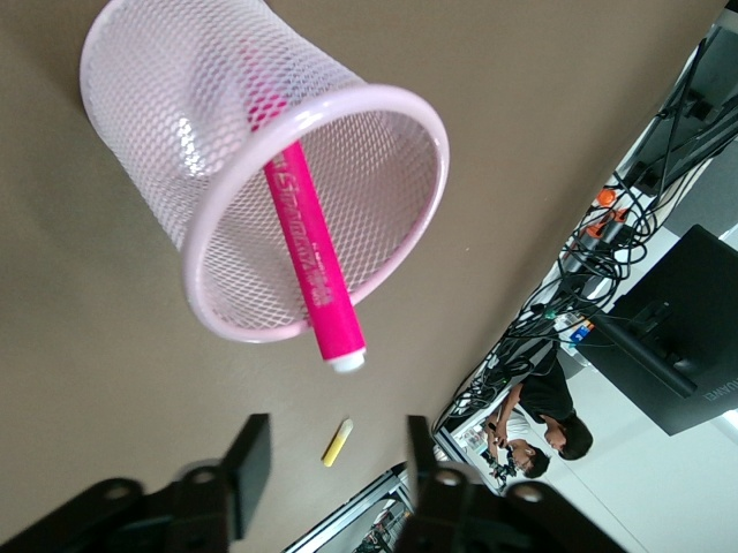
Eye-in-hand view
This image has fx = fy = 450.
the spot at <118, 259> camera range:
8.3 inches
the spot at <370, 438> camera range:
32.8 inches
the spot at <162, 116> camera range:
4.7 inches
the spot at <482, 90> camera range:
11.8 inches
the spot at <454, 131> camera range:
12.4 inches
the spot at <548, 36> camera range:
12.0 inches
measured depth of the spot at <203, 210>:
3.9 inches
